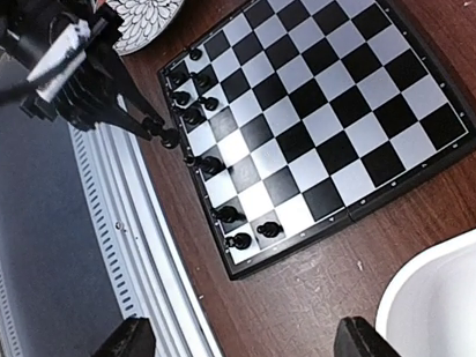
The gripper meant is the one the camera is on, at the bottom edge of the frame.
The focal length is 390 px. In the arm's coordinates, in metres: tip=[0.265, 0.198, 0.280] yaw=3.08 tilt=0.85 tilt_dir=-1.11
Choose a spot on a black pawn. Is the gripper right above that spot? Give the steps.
Black pawn: at (269, 229)
Where the gripper would land: (396, 268)
Error right in the picture ~ -0.114 m
Error up in the picture ~ 0.043 m
Picture right, in the arm's axes = (cos(yaw), sin(yaw)) = (cos(3.08), sin(3.08)) = (-0.998, 0.062)
Picture up, in the arm's axes = (-sin(yaw), cos(yaw)) = (-0.062, -0.998)
Move = error right * picture right + error up * picture up = -0.114 * (-0.998, 0.062) + 0.043 * (-0.062, -0.998) = (0.111, -0.050) m
Goal = tip + move = (0.265, 0.198) + (0.111, -0.050) = (0.376, 0.148) m
Distance to move = sqrt(0.111**2 + (-0.050)**2) = 0.122 m
Lined up (within 0.02 m)? 0.122 >= 0.02, so no
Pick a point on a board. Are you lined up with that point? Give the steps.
Board: at (339, 113)
Where the gripper would land: (396, 268)
Error right in the picture ~ -0.039 m
Error up in the picture ~ 0.145 m
Picture right, in the arm's axes = (cos(yaw), sin(yaw)) = (cos(3.08), sin(3.08)) = (-0.998, 0.062)
Picture up, in the arm's axes = (-sin(yaw), cos(yaw)) = (-0.062, -0.998)
Move = error right * picture right + error up * picture up = -0.039 * (-0.998, 0.062) + 0.145 * (-0.062, -0.998) = (0.030, -0.147) m
Goal = tip + move = (0.265, 0.198) + (0.030, -0.147) = (0.295, 0.051) m
Distance to move = sqrt(0.030**2 + (-0.147)**2) = 0.150 m
Lined up (within 0.02 m)? 0.150 >= 0.02, so no
